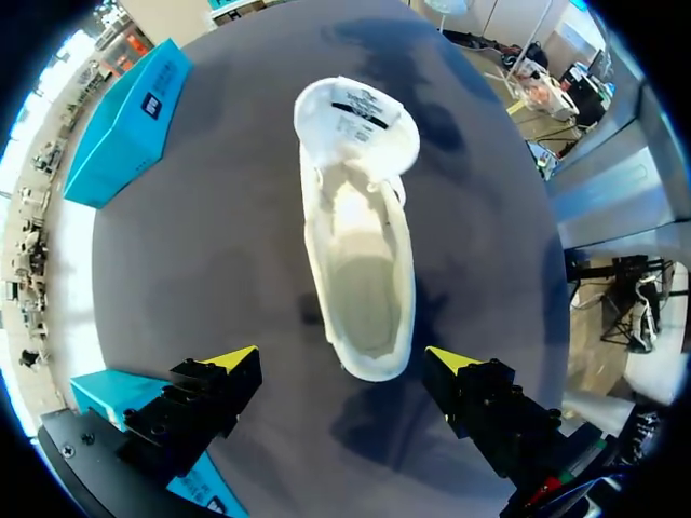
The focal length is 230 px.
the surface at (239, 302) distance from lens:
261 millimetres
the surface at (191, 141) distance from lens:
295 millimetres
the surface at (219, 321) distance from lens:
261 millimetres
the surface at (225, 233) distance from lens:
271 millimetres
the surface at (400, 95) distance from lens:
270 millimetres
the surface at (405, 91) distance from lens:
271 millimetres
